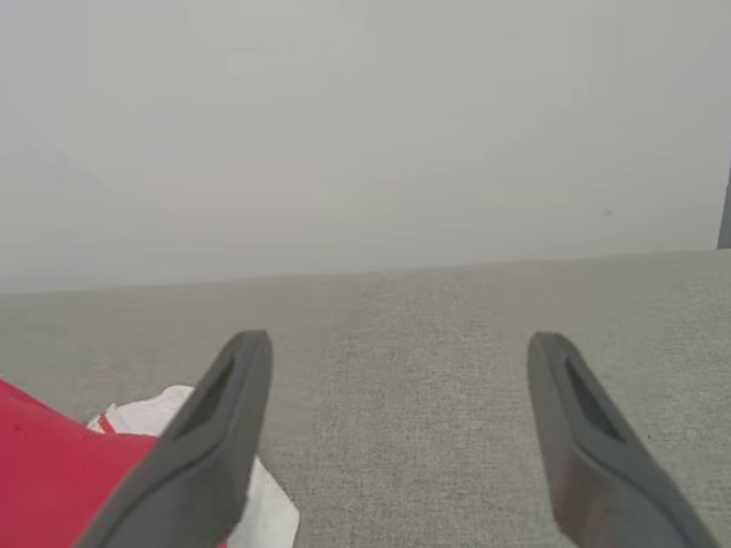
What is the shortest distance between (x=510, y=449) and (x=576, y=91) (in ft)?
1.205

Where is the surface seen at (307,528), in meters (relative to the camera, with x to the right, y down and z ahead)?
(-0.023, 0.103, 0.262)

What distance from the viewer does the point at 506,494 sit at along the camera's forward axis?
10.37 inches

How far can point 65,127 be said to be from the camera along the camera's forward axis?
0.607 m

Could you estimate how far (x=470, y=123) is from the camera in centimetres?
56.7

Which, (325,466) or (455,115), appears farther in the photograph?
(455,115)

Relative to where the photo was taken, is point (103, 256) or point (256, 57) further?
point (103, 256)

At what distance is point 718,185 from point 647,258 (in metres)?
0.190

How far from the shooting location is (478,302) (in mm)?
402

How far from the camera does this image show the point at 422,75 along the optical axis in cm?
55.2

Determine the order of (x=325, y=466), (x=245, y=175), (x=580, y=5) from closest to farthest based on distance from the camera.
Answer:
(x=325, y=466) → (x=580, y=5) → (x=245, y=175)

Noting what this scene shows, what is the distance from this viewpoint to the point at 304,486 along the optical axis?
281mm

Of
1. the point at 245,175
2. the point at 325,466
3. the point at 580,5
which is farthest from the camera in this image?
the point at 245,175

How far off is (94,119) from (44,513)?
478 mm

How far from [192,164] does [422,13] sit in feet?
0.809

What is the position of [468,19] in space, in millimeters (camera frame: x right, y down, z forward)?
(84, -206, 526)

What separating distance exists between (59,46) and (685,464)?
569 millimetres

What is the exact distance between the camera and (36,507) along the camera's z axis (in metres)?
0.198

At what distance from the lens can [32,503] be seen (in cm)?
19.9

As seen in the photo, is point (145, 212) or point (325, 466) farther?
point (145, 212)

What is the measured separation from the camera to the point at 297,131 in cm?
58.8

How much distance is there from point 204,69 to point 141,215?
0.163 meters

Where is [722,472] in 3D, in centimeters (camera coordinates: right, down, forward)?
(14.9, 8.2, 26.0)
